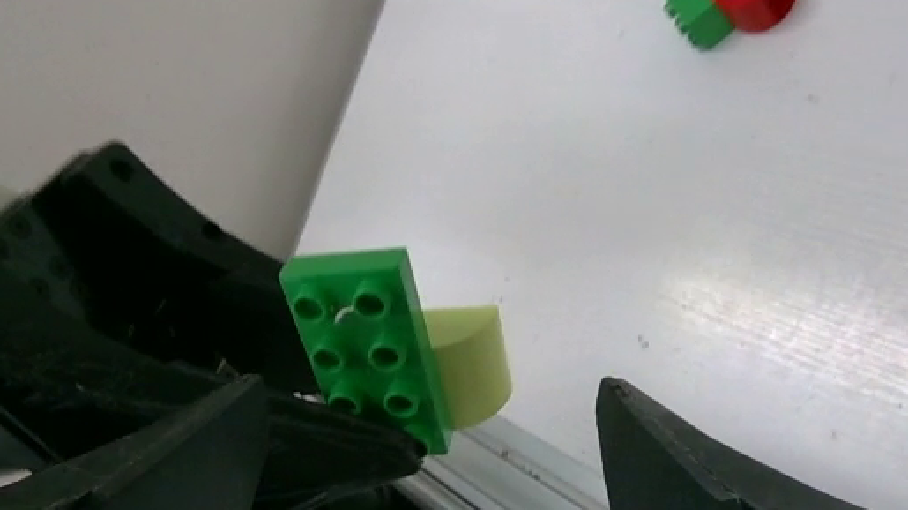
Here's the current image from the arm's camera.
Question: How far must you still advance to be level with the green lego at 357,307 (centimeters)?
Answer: 2.5 centimeters

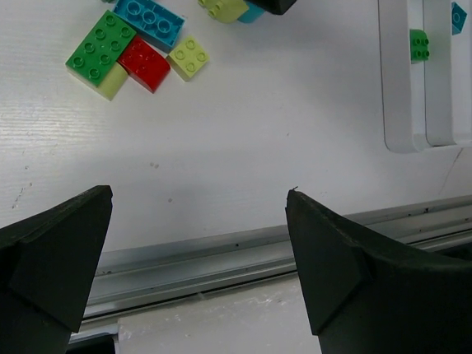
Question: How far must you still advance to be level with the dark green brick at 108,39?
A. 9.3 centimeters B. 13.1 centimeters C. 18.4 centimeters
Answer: C.

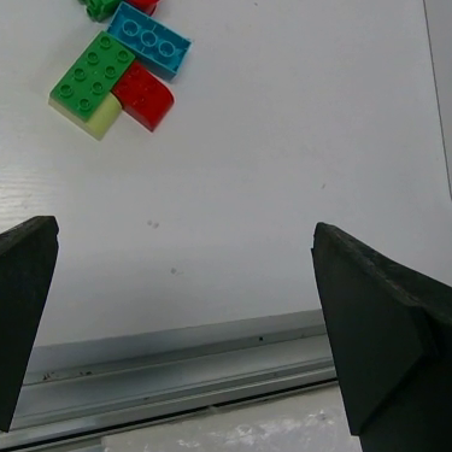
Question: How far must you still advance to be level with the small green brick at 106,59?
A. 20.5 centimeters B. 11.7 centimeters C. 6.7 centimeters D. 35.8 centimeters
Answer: A.

